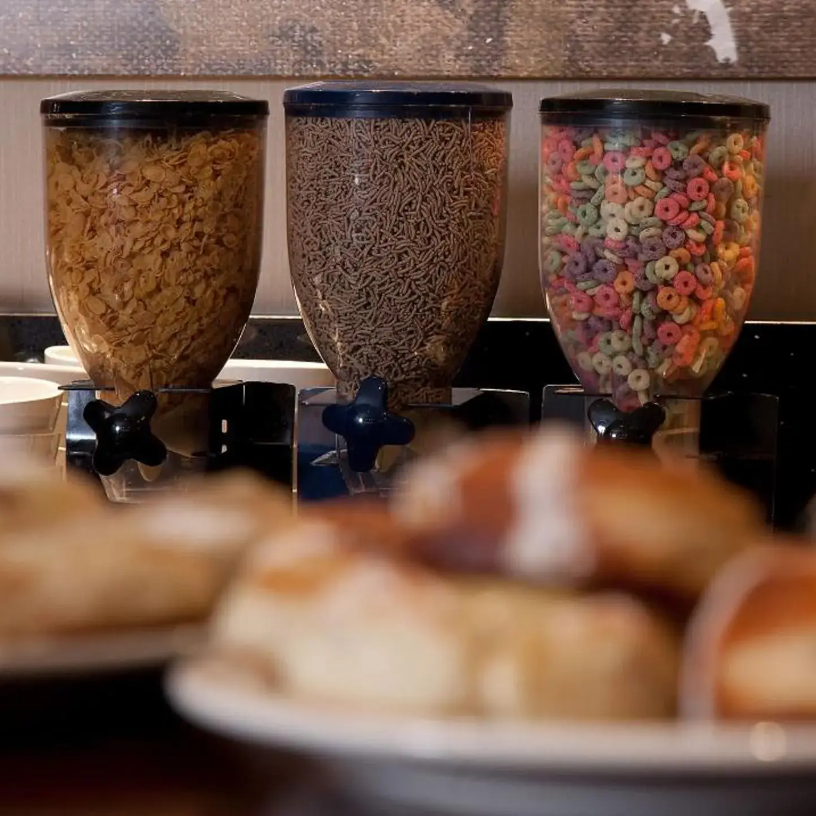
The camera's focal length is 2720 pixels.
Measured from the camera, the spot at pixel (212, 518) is one hundred twenty-five centimetres away.
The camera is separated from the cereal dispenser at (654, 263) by one hundred ninety-three centimetres.
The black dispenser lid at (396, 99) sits one hundred ninety-three centimetres from the camera.
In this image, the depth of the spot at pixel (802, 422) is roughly two hundred twenty-nine centimetres.
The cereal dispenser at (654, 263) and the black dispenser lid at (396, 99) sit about twenty-two centimetres from each other.
